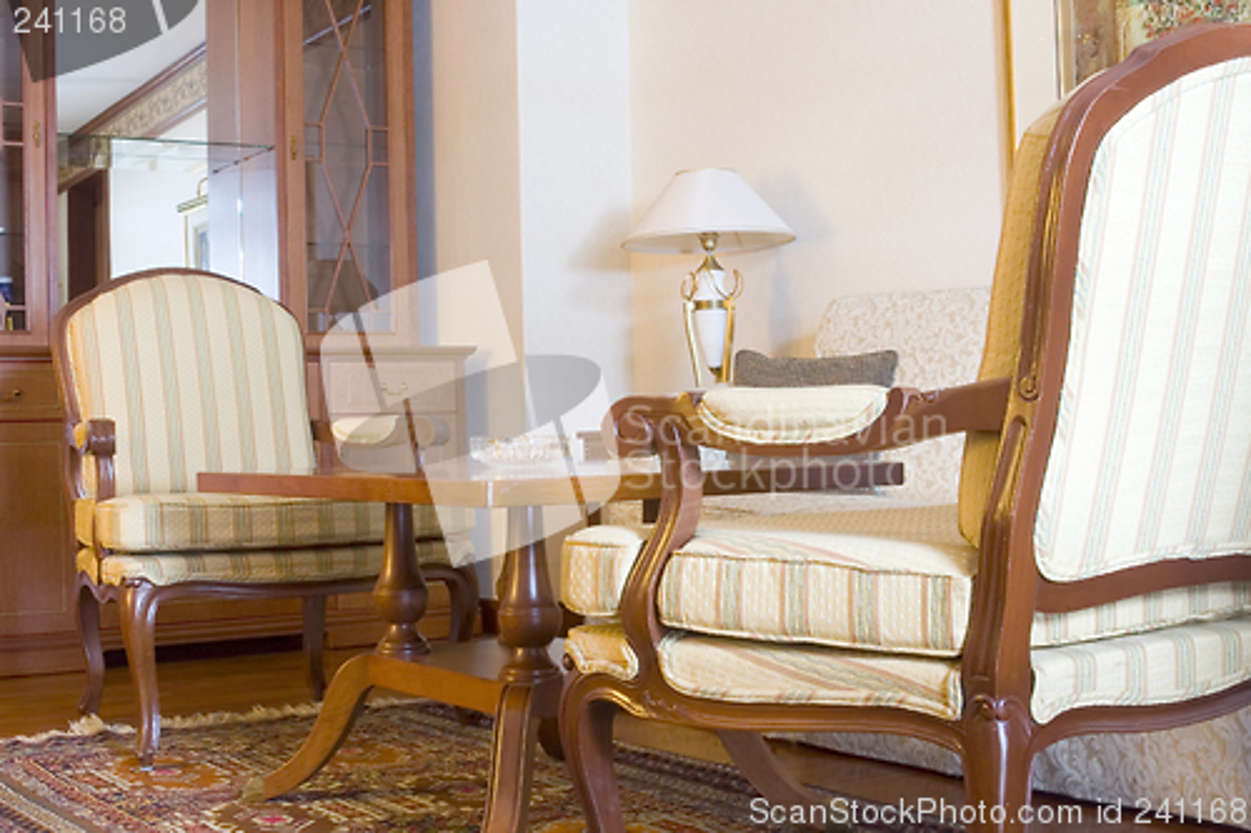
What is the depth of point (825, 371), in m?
2.98
